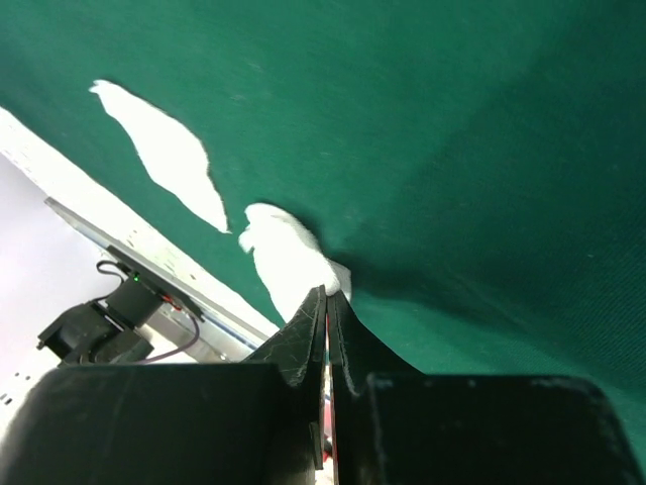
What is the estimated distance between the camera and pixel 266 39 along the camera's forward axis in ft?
0.278

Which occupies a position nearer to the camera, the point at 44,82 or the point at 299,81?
the point at 299,81

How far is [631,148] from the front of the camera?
2.25 inches

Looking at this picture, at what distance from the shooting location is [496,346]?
125 millimetres

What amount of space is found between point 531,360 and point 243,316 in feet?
1.007

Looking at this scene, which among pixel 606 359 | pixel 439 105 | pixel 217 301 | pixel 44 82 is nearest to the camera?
pixel 439 105

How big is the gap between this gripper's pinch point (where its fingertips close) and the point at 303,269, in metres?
0.014

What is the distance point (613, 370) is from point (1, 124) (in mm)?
515

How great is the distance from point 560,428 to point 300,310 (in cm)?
9.1

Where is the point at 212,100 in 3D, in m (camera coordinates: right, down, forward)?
(-0.035, -0.044, 0.116)

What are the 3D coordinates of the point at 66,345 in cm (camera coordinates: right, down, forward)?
(-33.6, 12.2, 49.8)

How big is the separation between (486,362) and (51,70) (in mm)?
221

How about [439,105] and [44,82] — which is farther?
[44,82]

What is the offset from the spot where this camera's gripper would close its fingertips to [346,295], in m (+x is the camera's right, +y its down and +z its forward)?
(0.007, 0.000, 0.003)

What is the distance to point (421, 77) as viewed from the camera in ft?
0.227

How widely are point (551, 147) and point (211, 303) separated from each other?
17.20 inches

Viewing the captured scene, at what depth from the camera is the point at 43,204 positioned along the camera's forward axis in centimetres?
69.5

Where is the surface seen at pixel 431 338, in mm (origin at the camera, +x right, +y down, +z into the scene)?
(38, 34, 151)

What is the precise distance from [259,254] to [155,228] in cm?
16.9

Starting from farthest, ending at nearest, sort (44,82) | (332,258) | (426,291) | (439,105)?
1. (44,82)
2. (332,258)
3. (426,291)
4. (439,105)

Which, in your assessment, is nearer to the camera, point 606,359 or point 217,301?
point 606,359

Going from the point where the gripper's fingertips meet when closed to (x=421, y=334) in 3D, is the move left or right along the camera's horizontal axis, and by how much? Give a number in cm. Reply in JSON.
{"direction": "right", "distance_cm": 3.6}

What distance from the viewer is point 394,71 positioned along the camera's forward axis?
72 millimetres

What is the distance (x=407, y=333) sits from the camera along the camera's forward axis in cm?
16.2

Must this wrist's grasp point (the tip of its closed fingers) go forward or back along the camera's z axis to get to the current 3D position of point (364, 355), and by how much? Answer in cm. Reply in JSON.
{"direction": "back", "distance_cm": 6.5}

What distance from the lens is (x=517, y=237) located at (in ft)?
0.277

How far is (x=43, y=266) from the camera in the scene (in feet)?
2.400
